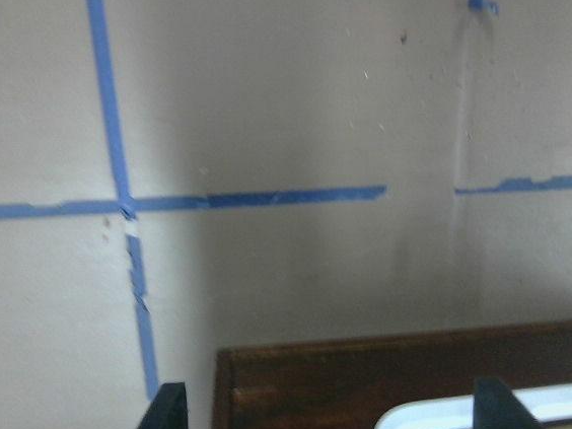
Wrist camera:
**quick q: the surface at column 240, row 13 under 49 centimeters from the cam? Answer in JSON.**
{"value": true}

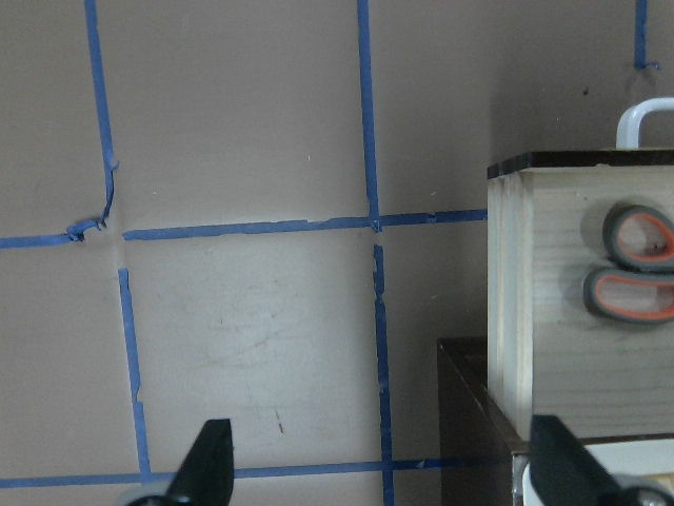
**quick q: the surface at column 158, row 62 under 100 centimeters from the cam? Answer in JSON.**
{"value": true}

